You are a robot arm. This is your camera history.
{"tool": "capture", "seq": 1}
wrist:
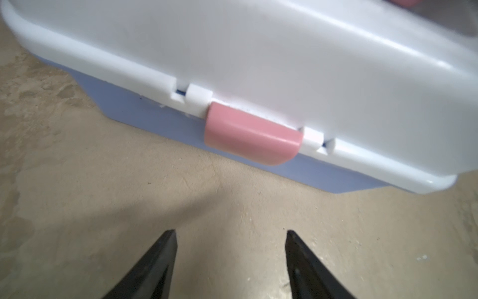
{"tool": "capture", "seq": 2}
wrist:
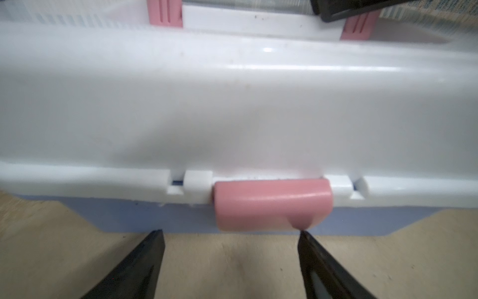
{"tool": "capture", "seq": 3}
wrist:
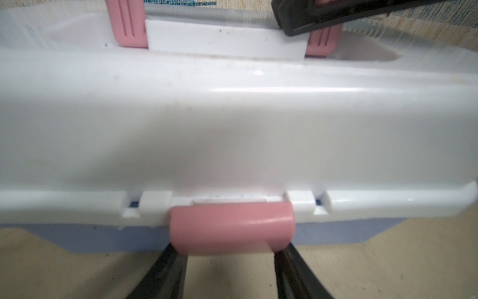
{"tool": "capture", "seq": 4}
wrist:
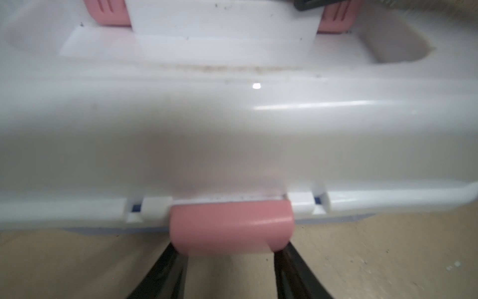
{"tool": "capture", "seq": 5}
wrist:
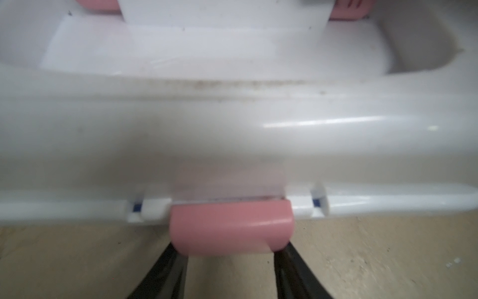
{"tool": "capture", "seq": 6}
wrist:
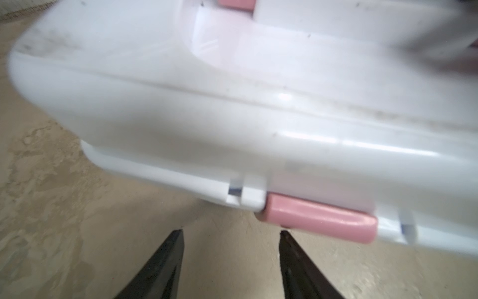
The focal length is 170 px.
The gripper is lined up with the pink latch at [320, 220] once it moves 42 millimeters right and 26 millimeters up.
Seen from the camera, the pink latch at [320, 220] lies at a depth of 75 millimeters.
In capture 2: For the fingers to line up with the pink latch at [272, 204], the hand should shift 18 millimeters right.
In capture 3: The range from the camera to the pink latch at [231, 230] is 63 millimeters.
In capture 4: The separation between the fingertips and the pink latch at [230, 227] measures 37 millimeters.
